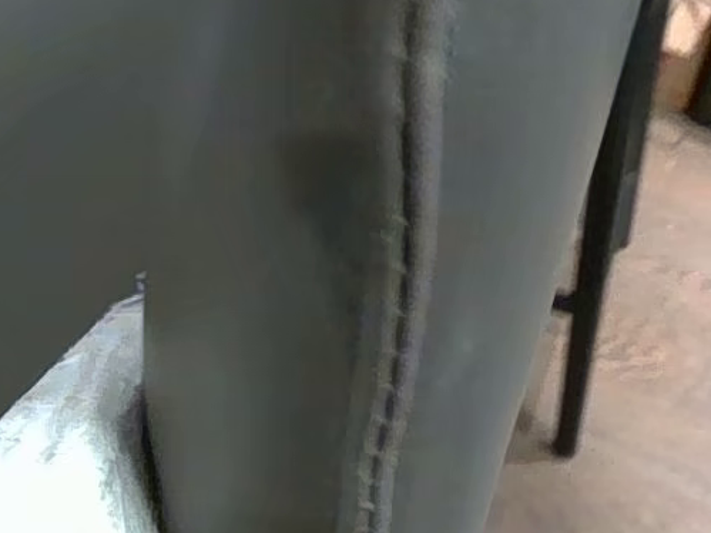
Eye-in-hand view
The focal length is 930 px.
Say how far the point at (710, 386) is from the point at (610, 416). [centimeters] Roughly 15.5 cm in a straight line.
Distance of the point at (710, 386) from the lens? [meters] Its depth is about 1.130 m.
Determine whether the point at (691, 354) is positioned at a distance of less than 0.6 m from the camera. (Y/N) N
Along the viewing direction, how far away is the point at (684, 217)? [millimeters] It's about 1404 mm away.
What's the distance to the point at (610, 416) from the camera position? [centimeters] I'd estimate 108.4 cm.
